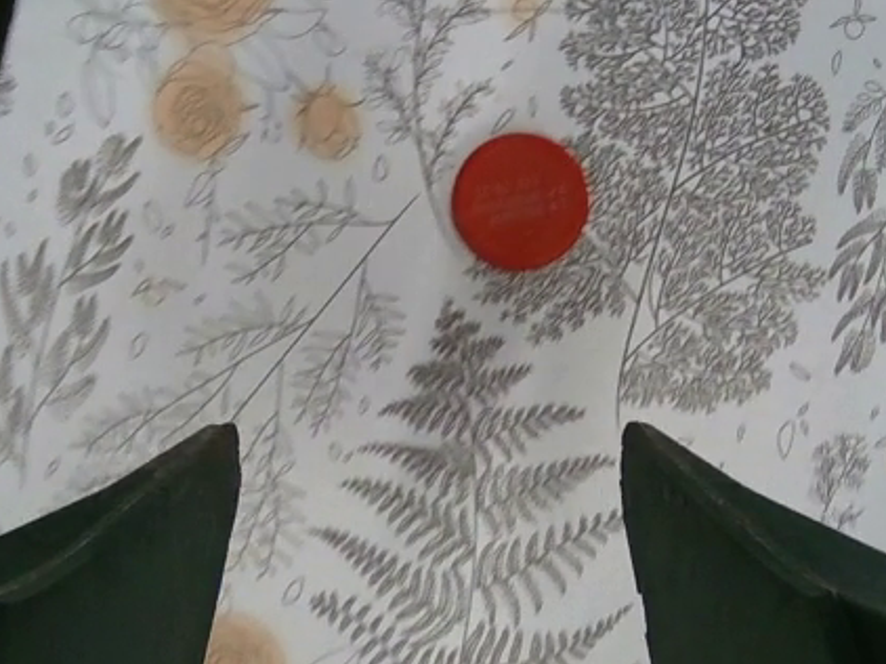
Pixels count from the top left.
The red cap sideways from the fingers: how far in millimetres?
25 right
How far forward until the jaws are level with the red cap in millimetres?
99
